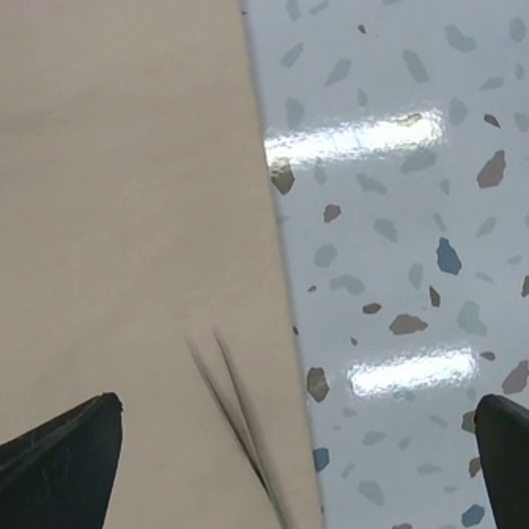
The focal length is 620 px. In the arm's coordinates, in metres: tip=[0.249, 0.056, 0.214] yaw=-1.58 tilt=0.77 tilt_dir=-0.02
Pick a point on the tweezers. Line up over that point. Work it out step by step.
Tweezers: pixel (240, 418)
Spot straight below the gripper: (300, 331)
Gap right in the picture ≈ -0.035 m
Gap up in the picture ≈ -0.050 m
Picture right, in the arm's axes = (cos(yaw), sin(yaw)) = (cos(-1.58), sin(-1.58)) = (-0.009, -1.000)
Picture up, in the arm's axes = (-sin(yaw), cos(yaw)) = (1.000, -0.009)
Move = gap right × picture right + gap up × picture up = -0.035 × (-0.009, -1.000) + (-0.050) × (1.000, -0.009) = (-0.050, 0.035) m
Goal = tip + move = (0.249, 0.056) + (-0.050, 0.035) = (0.199, 0.091) m
Distance to move = √((-0.050)² + 0.035²) = 0.061 m
Lined up already (within 0.02 m)? 0.061 ≥ 0.02, so no
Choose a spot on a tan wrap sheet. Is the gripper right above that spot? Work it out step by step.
Tan wrap sheet: pixel (30, 194)
Spot straight below the gripper: (300, 331)
Gap right in the picture ≈ -0.146 m
Gap up in the picture ≈ 0.076 m
Picture right, in the arm's axes = (cos(yaw), sin(yaw)) = (cos(-1.58), sin(-1.58)) = (-0.009, -1.000)
Picture up, in the arm's axes = (-sin(yaw), cos(yaw)) = (1.000, -0.009)
Move = gap right × picture right + gap up × picture up = -0.146 × (-0.009, -1.000) + 0.076 × (1.000, -0.009) = (0.077, 0.145) m
Goal = tip + move = (0.249, 0.056) + (0.077, 0.145) = (0.326, 0.201) m
Distance to move = √(0.077² + 0.145²) = 0.164 m
Lined up (within 0.02 m)? 0.164 ≥ 0.02, so no
